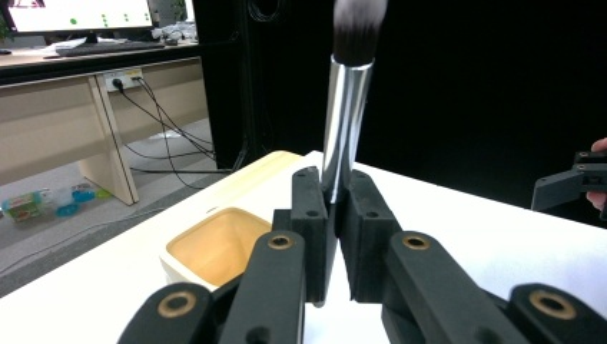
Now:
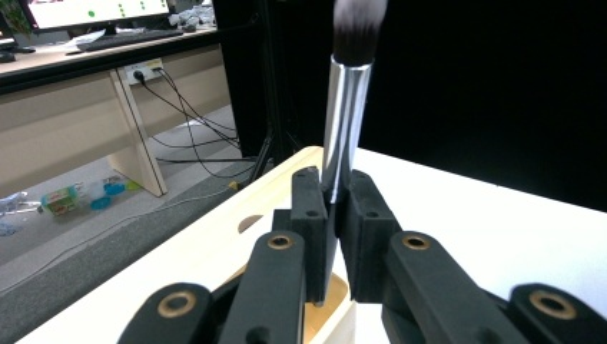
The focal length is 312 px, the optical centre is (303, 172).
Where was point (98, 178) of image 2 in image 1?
[66, 185]
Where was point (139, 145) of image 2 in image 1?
[113, 152]
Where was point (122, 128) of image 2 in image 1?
[96, 134]
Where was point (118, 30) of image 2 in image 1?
[99, 40]
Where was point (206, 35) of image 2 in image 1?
[187, 48]
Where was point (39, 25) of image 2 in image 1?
[18, 28]
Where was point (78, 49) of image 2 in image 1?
[56, 54]
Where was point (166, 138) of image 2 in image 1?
[142, 148]
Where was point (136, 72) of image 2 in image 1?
[115, 80]
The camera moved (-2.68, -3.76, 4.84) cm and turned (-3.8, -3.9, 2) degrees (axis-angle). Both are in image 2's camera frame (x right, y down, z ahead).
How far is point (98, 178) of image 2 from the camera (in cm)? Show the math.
Same point in image 1: (66, 185)
Lens distortion: small
With the camera's turn undone = (66, 185) rotated by (3.8, 3.9, -2) degrees = (98, 172)
Shift in y = 172 - 178 = -6 px, too small to triangulate
Depth by eye ≈ 184.4 cm
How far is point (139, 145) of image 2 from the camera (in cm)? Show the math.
Same point in image 1: (113, 152)
Lens distortion: small
With the camera's turn undone = (113, 152) rotated by (3.8, 3.9, -2) degrees = (139, 138)
Shift in y = 138 - 145 = -7 px, too small to triangulate
Depth by eye ≈ 149.3 cm
